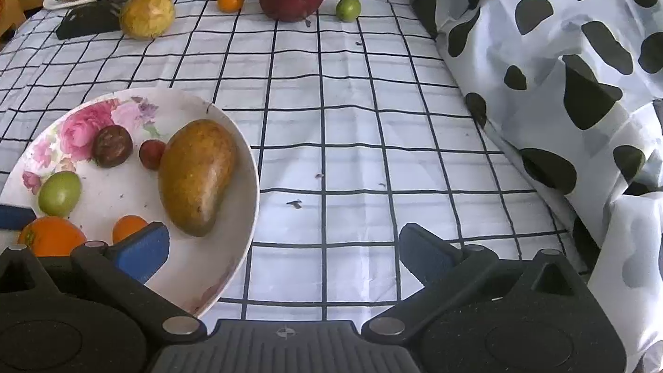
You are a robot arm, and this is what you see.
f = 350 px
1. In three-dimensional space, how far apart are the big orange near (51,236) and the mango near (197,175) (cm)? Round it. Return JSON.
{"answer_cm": 10}
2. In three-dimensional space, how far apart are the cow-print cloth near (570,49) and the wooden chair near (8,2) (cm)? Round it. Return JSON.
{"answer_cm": 111}
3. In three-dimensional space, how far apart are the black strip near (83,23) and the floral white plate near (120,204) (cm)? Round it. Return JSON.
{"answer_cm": 30}
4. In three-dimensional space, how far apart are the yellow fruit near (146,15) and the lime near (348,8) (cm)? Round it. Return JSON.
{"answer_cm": 22}
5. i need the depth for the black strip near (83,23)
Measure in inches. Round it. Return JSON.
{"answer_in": 15}
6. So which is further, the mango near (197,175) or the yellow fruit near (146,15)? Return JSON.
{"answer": "yellow fruit"}
